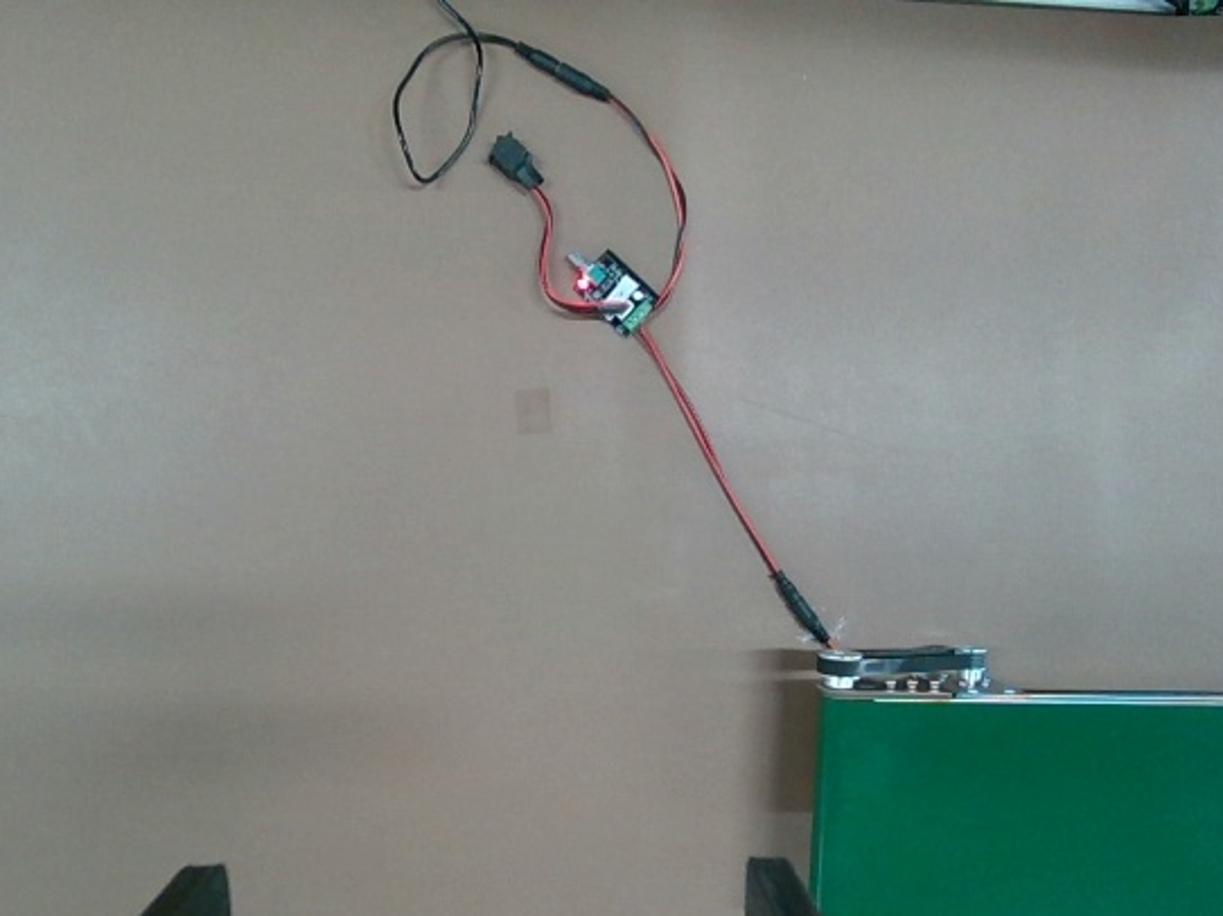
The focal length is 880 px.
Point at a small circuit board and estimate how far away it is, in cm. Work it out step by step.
Position in the image: (603, 280)
Edge pixels: (581, 258), (644, 320)
Apparent span = sqrt((644 - 581)^2 + (320 - 258)^2) = 88 px
Real span ≈ 5.9 cm
Depth = focal length * real span / apparent span = 880 * 5.9 / 88 = 59.0 cm
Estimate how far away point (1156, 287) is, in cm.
60.0
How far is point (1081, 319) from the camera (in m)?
0.599
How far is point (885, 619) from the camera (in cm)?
61.3
